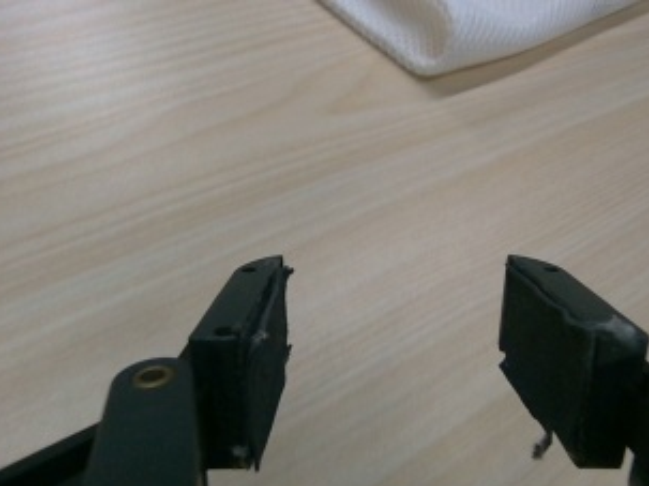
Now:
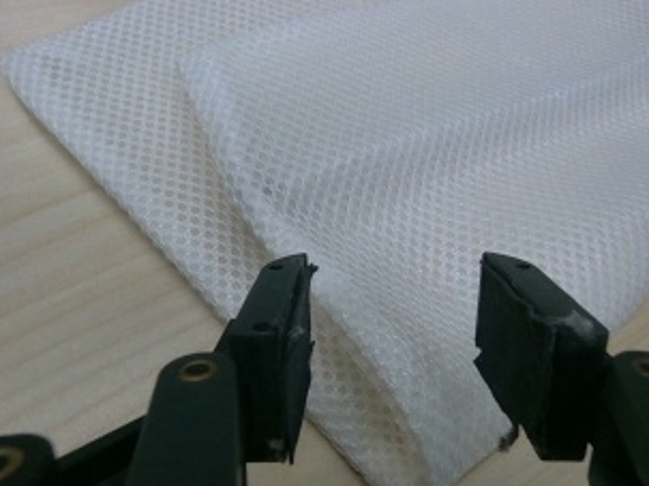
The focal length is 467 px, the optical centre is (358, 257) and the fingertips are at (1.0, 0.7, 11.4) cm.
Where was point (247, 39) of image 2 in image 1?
out of view
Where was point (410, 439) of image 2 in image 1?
[448, 37]
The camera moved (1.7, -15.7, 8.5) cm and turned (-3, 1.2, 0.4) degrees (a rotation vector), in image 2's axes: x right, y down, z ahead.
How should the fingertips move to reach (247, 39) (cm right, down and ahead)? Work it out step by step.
In image 1: out of view, so can't triangulate
Depth: about 18.4 cm
Right of the camera = (x - centre x) * depth / focal length = (247 - 358) * 18.4 / 467 = -4.4 cm
Down from the camera = (y - centre y) * depth / focal length = (39 - 257) * 18.4 / 467 = -8.6 cm
From the fingertips = (right, down, depth) - fingertips = (-4.4, -8.6, 18.4) - (1.0, 0.7, 11.4) = (-5.4, -9.3, 7.0) cm
Between the fingers? no
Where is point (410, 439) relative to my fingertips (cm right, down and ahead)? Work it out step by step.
In image 1: (448, 37)
Lens distortion: small
Without the rotation = (448, 37) rotated by (3, -1.2, -0.4) degrees = (438, 7)
Shift in y = 7 - 439 = -432 px
Pixels from centre = 7 - 257 = -250 px
Depth = (focal length * move down - pixels from centre * move ahead) / shift = (467 * (-15.7) - (-250) * 8.5) / (-432) = (-7331.9 - (-2125)) / (-432) = -5206.9 / (-432) = 12.1 cm
Right of the camera = (x - centre x) * depth / focal length = (410 - 358) * 12.1 / 467 = 1.3 cm
Down from the camera = (y - centre y) * depth / focal length = (439 - 257) * 12.1 / 467 = 4.7 cm
From the fingertips = (right, down, depth) - fingertips = (1.3, 4.7, 12.1) - (1.0, 0.7, 11.4) = (0.3, 4.0, 0.7) cm
Between the fingers? no
